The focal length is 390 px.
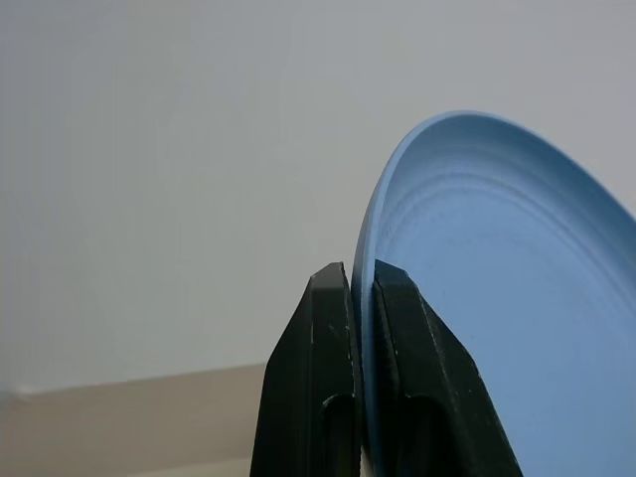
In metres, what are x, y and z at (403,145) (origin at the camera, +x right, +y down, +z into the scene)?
(0.028, -0.031, 0.129)

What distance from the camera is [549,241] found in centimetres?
18.0

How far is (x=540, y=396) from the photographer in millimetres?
136

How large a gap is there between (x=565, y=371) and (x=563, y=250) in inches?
2.39

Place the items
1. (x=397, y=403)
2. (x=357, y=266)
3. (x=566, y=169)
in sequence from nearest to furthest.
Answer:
1. (x=397, y=403)
2. (x=357, y=266)
3. (x=566, y=169)

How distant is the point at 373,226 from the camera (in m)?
0.09

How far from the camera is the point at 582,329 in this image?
16.8 cm

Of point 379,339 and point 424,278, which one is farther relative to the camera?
point 424,278

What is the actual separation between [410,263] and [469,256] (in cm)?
3.0

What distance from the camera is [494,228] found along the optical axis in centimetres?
15.9

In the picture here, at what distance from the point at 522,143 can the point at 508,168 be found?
1.2 cm

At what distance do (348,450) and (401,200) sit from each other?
0.09 metres

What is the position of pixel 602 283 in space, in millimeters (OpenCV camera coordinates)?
(139, 22, 190)

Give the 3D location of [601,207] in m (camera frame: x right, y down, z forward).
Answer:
(0.142, -0.016, 0.195)

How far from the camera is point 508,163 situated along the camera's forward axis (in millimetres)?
175

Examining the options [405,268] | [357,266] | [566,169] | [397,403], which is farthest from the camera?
[566,169]

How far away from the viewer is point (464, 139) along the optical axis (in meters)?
0.16

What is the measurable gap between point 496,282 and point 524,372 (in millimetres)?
33

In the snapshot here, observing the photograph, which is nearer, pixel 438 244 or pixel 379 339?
pixel 379 339

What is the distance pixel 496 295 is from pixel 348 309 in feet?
0.31

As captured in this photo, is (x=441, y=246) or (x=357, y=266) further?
(x=441, y=246)

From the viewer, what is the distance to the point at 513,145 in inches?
6.78

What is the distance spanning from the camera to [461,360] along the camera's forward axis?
66mm
